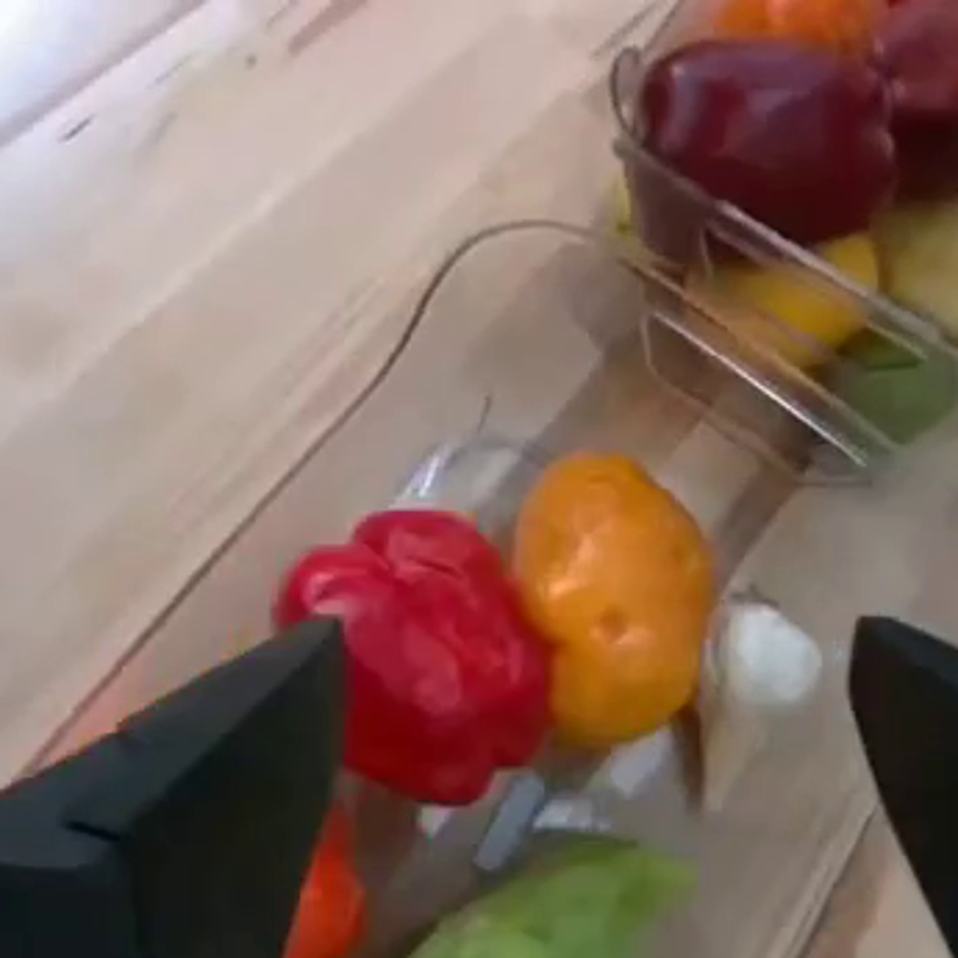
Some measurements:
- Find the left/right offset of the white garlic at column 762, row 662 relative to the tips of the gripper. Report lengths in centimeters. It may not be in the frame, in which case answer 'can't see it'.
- 6.1 centimetres to the right.
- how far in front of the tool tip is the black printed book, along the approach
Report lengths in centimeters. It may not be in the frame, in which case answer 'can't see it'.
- can't see it
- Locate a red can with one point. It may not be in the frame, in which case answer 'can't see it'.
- can't see it
